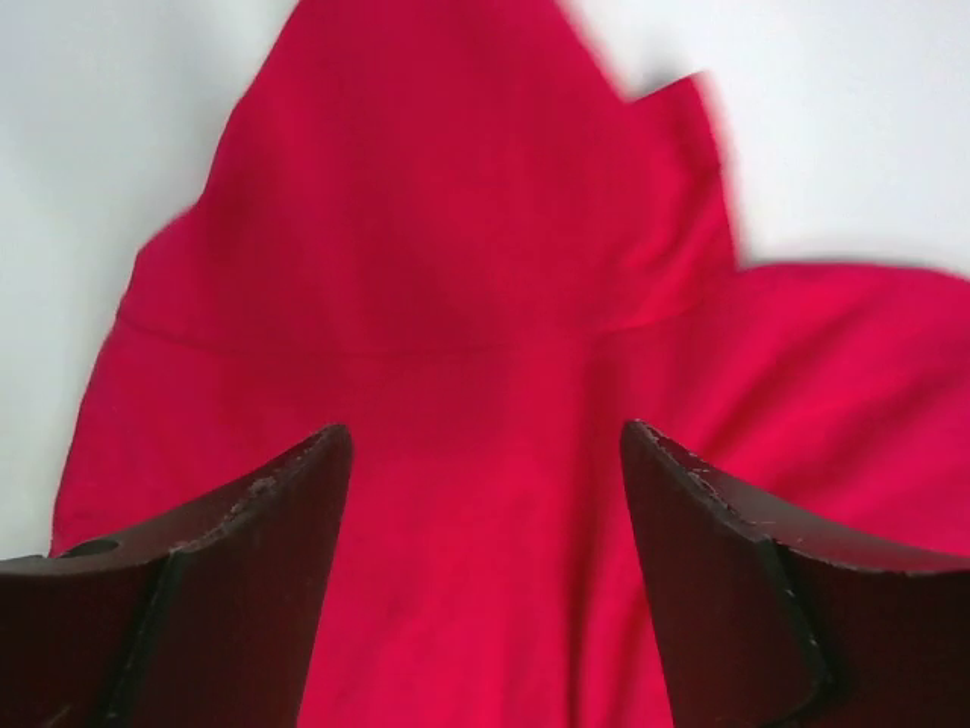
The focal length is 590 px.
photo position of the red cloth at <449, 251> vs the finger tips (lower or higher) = higher
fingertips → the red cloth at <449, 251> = 8.0 centimetres
